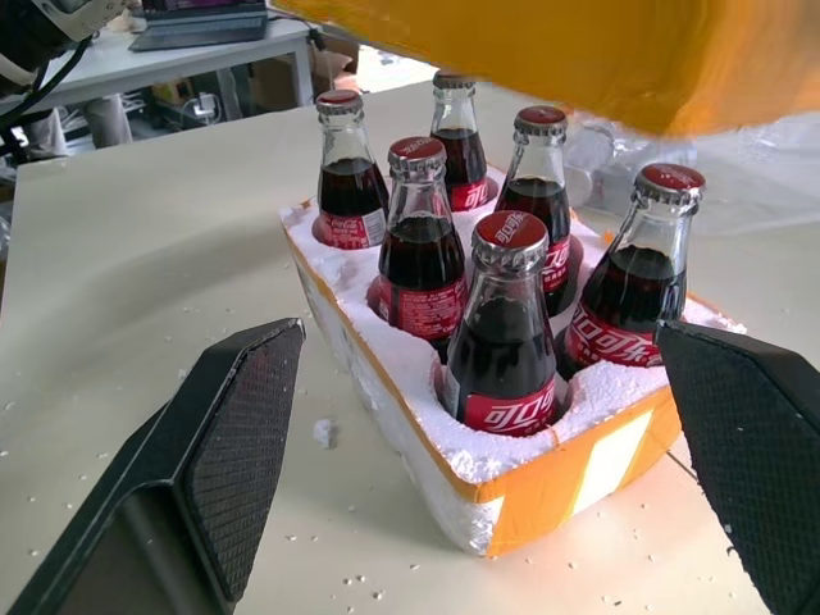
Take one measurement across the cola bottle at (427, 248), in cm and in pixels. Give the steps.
Physical size ~ 4.2 cm
Endpoints: (382, 247), (463, 250)
Size in pixels = sqrt((463 - 382)**2 + (250 - 247)**2) = 81 px
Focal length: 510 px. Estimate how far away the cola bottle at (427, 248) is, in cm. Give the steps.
Distance = focal length * physical size / size in pixels = 510 * 4.2 / 81 = 26.4 cm
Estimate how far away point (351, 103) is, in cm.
29.3
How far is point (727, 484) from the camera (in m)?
0.08
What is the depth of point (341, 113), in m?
0.29
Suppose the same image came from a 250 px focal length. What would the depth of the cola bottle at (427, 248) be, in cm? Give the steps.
Distance = focal length * physical size / size in pixels = 250 * 4.2 / 81 = 13.0 cm
